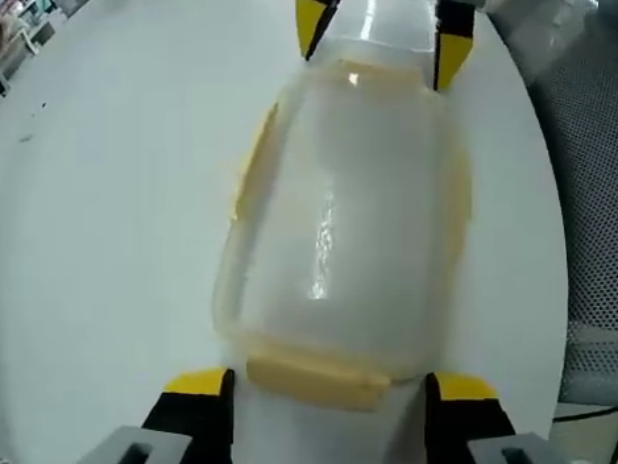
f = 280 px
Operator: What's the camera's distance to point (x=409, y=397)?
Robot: It's 4 in away.
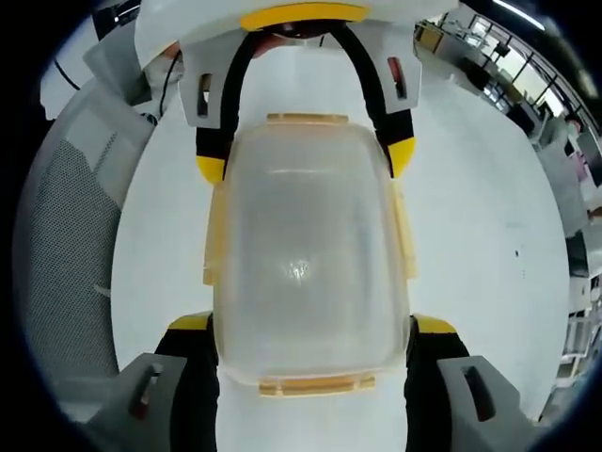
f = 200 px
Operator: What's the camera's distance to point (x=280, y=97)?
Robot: It's 10 in away.
